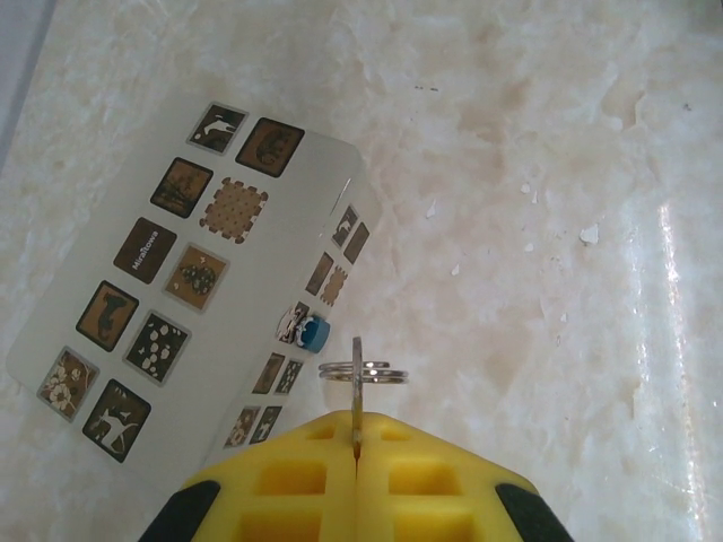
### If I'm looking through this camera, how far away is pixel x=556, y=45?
36.2 centimetres

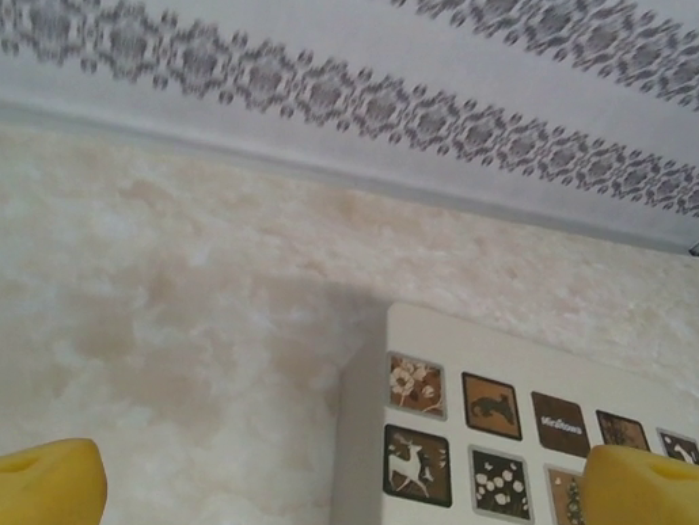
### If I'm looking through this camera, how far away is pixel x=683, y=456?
36.1 centimetres

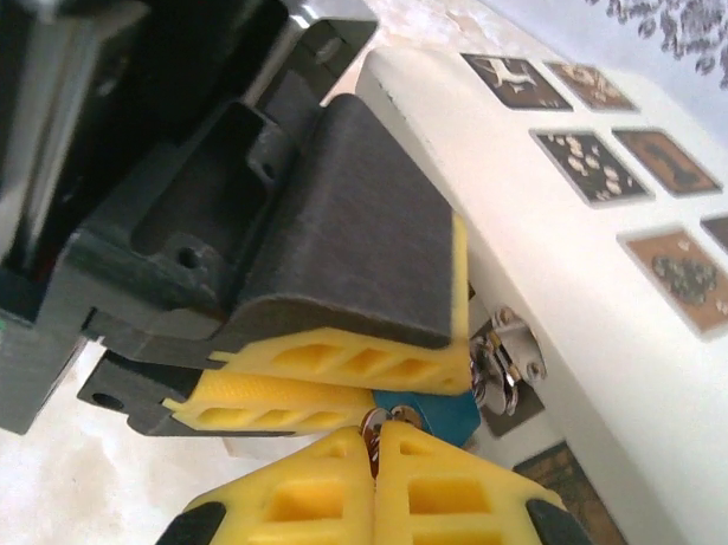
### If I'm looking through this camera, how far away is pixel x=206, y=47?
5.7 centimetres

